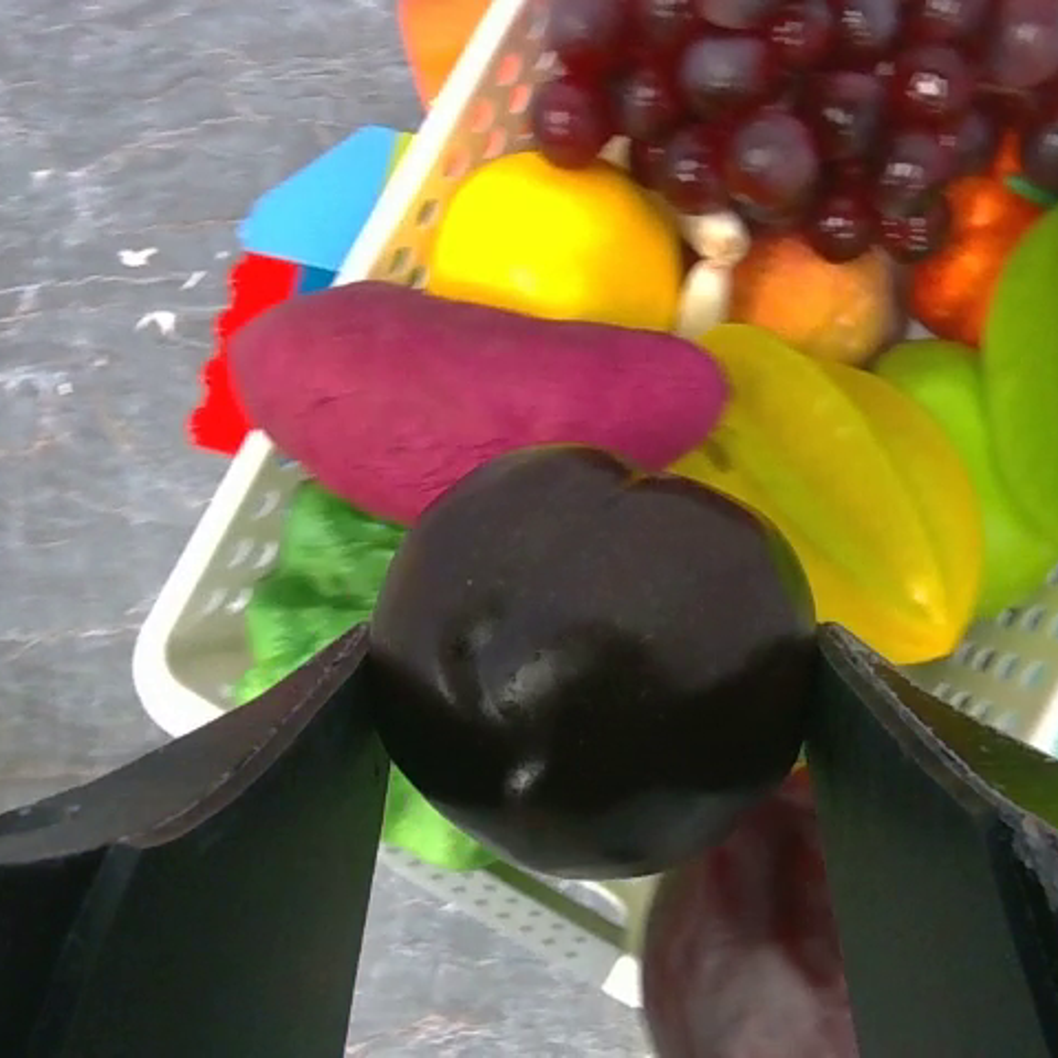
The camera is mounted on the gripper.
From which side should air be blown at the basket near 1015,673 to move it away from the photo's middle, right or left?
Left.

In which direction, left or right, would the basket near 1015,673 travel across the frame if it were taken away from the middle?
Right.

